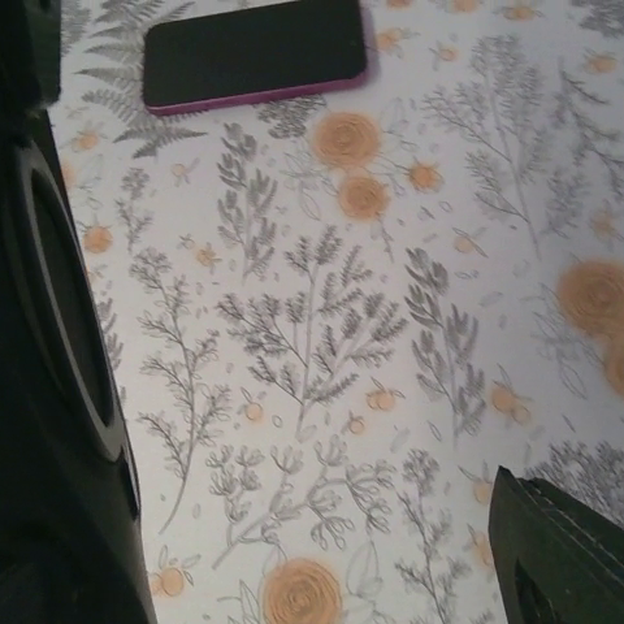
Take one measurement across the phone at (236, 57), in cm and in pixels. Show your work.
Actual span ≈ 14.4 cm
Edges: (144, 72), (363, 37)
Span in pixels = sqrt((363 - 144)^2 + (72 - 37)^2) = 222 px
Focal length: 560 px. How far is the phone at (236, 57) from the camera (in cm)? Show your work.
Distance = focal length * actual span / span in pixels = 560 * 14.4 / 222 = 36.3 cm
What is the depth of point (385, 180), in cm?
33.1
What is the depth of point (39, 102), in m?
0.087
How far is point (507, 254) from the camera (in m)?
0.310
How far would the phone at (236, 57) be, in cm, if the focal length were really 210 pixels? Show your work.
Distance = focal length * actual span / span in pixels = 210 * 14.4 / 222 = 13.6 cm
